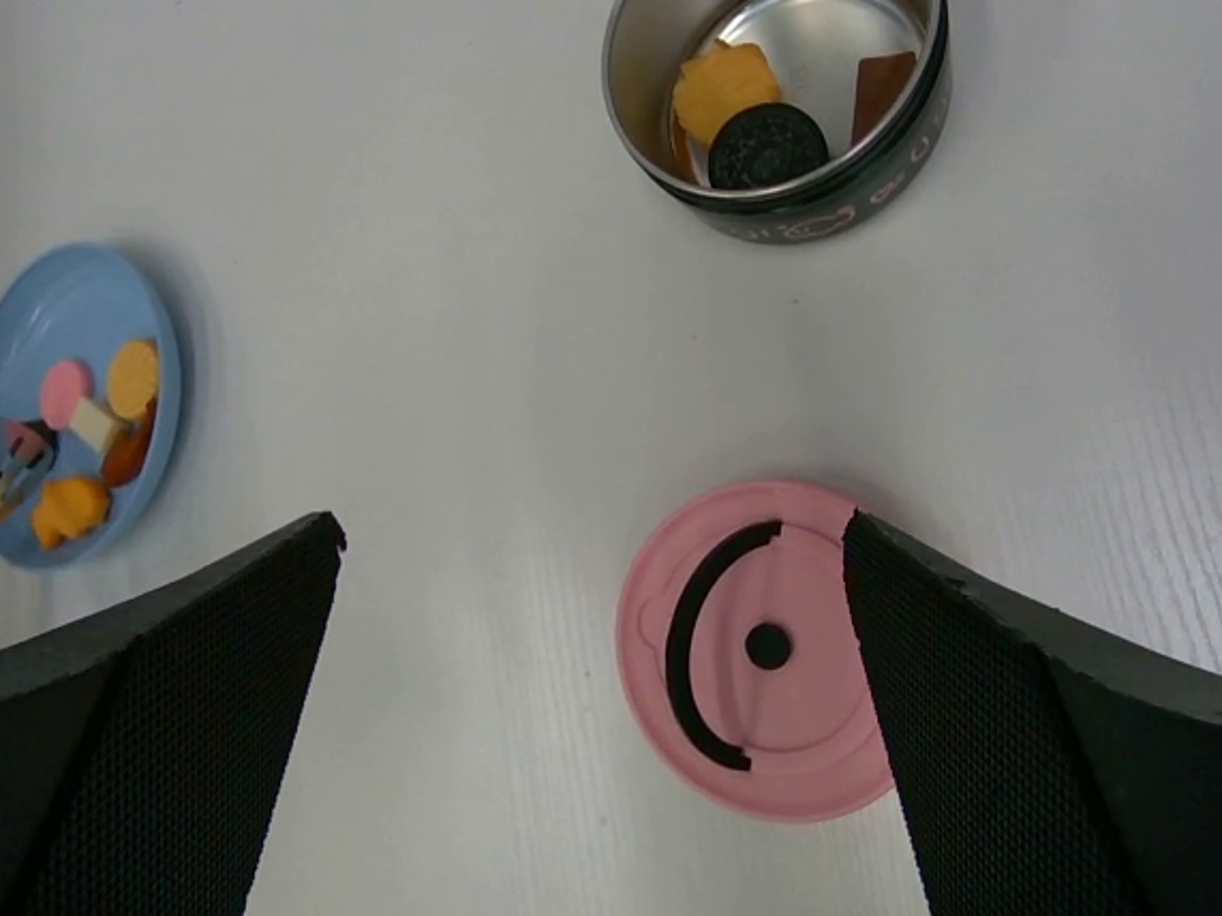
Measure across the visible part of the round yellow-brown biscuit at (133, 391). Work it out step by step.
True size ≈ 4.7 cm
Opposite edges: (133, 341), (133, 420)
Apparent size = 420 - 341 = 79 px
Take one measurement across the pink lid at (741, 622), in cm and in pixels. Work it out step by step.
True size ≈ 11.9 cm
Opposite edges: (722, 489), (769, 817)
Apparent size = √((769 - 722)² + (817 - 489)²) = 331 px
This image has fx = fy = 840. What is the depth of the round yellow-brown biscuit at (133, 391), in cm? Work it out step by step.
Distance = focal length × true size / apparent size = 840 × 4.7 / 79 = 50.0 cm
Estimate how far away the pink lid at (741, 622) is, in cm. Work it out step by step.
Distance = focal length × true size / apparent size = 840 × 11.9 / 331 = 30.2 cm
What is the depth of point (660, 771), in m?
0.33
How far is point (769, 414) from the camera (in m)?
0.33
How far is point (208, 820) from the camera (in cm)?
10.1
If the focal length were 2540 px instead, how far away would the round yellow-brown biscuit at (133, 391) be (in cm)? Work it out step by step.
Distance = focal length × true size / apparent size = 2540 × 4.7 / 79 = 151.1 cm
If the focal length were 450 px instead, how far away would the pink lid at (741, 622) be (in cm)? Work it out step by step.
Distance = focal length × true size / apparent size = 450 × 11.9 / 331 = 16.2 cm
